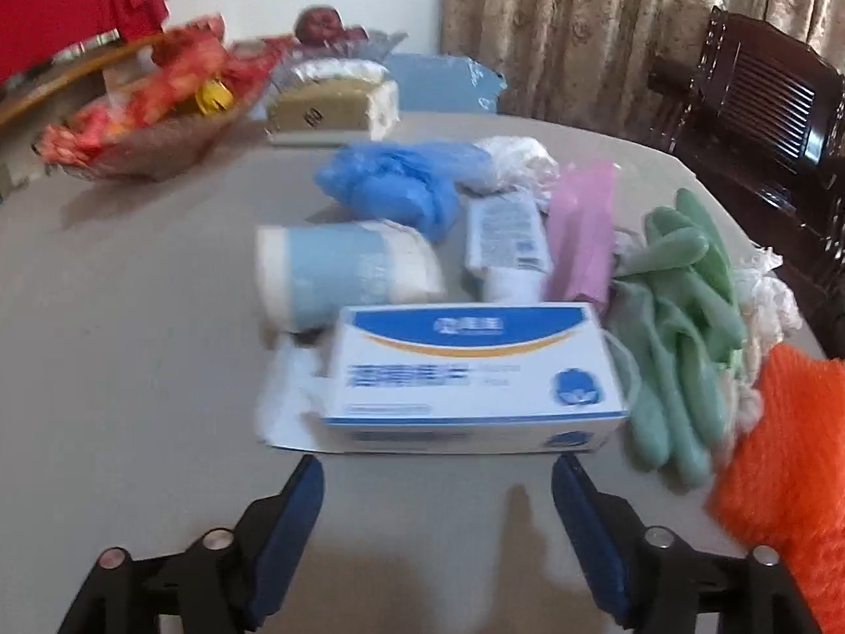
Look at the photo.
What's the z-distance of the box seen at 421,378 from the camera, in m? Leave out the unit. 0.133
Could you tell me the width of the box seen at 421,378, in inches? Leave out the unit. 2.2
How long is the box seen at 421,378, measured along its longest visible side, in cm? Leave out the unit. 10.2
